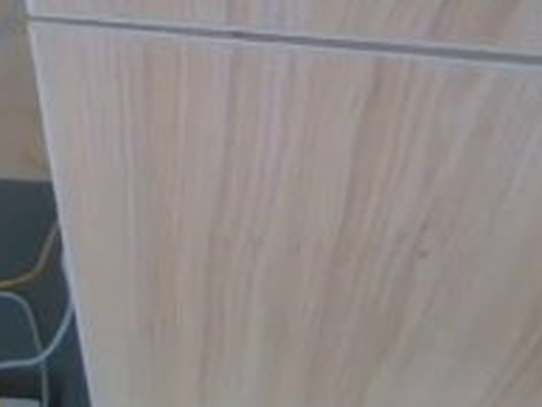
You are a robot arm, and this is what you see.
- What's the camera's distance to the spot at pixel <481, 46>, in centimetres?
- roughly 42 cm
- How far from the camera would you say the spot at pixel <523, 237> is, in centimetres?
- roughly 55 cm
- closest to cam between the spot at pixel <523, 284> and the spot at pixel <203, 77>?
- the spot at pixel <203, 77>
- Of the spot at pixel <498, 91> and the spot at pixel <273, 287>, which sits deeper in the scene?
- the spot at pixel <273, 287>
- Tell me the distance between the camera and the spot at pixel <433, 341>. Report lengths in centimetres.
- roughly 66 cm
